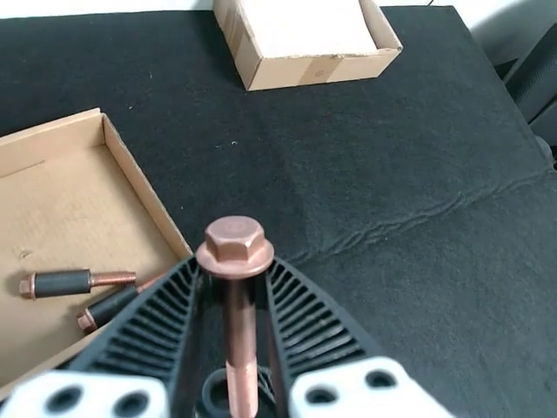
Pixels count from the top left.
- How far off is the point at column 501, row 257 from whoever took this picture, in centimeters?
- 44 cm.
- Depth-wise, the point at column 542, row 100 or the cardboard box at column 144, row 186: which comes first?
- The cardboard box at column 144, row 186.
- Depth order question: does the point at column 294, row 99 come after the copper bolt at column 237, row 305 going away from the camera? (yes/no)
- Yes.
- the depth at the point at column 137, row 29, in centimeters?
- 44 cm.
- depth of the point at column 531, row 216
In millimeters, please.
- 488 mm.
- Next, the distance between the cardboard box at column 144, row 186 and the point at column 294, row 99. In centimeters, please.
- 21 cm.
